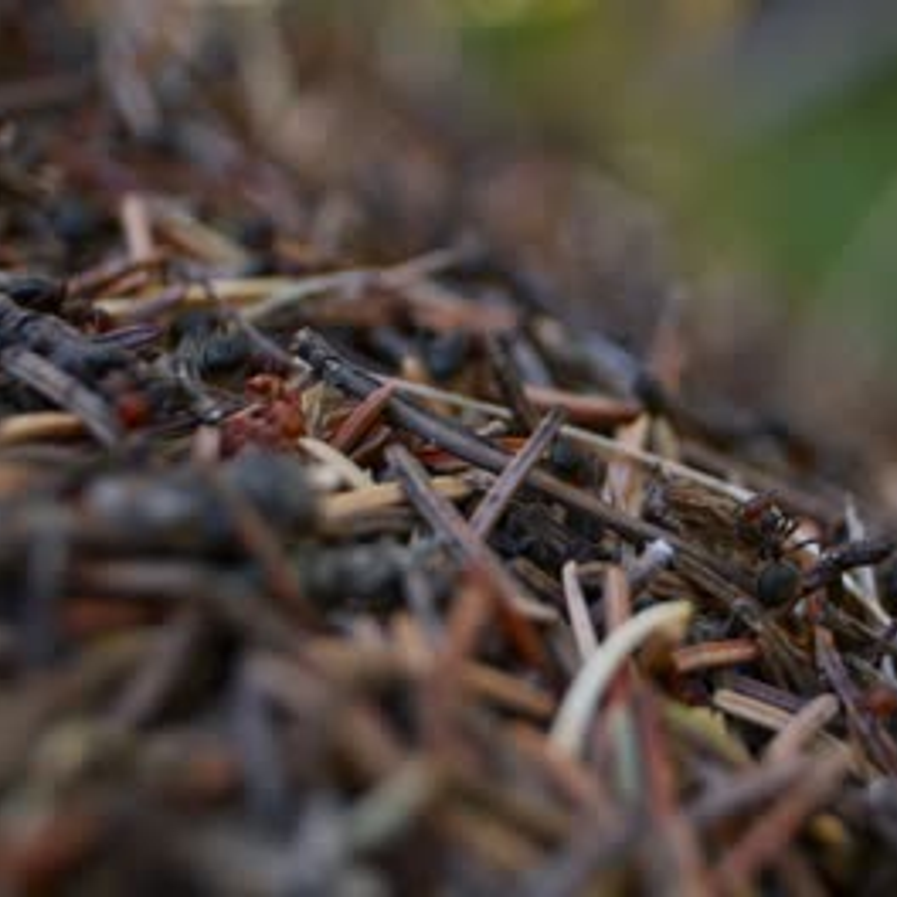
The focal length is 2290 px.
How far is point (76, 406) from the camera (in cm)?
15.2
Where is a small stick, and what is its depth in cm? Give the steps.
Position in the image: (463, 535)
Opposite edges: (392, 453), (538, 616)
Size in the image = √((538 - 392)² + (616 - 453)²) = 219 px
Actual size ≈ 1.5 cm
Distance from the camera = focal length · actual size / size in the image = 2290 · 1.5 / 219 = 15.7 cm
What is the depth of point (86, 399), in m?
0.15
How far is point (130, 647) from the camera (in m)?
0.13
